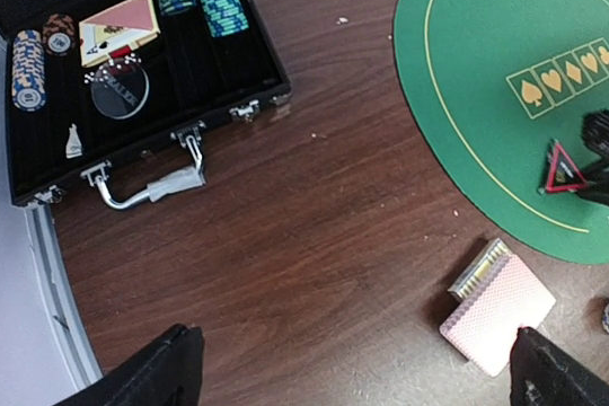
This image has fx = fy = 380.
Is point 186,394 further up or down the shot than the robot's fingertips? down
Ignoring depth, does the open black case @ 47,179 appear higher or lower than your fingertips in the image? higher
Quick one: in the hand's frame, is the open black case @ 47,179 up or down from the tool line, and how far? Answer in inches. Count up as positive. -1.7
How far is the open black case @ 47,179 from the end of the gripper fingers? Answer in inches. 13.0
